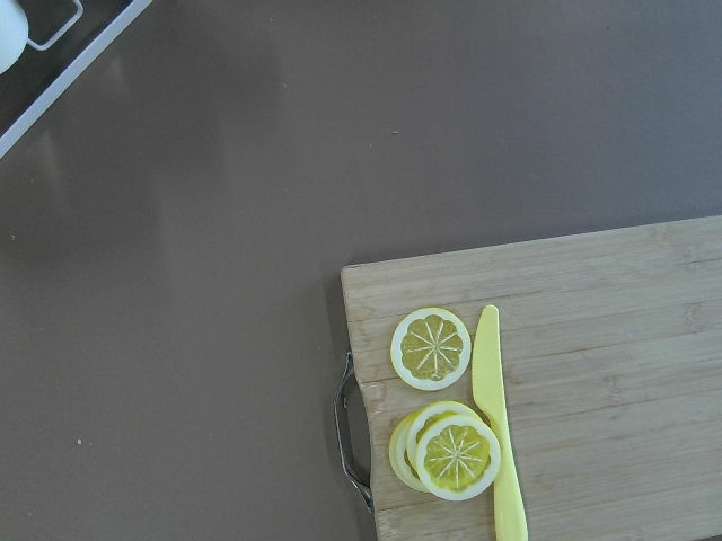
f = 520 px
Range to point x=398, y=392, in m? 0.370 m
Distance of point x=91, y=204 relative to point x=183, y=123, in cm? 8.8 cm
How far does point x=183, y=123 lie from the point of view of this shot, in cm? 38.7 cm
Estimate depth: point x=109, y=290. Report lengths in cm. 37.3 cm
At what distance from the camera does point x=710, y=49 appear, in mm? 429 mm
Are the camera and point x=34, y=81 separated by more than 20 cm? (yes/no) yes
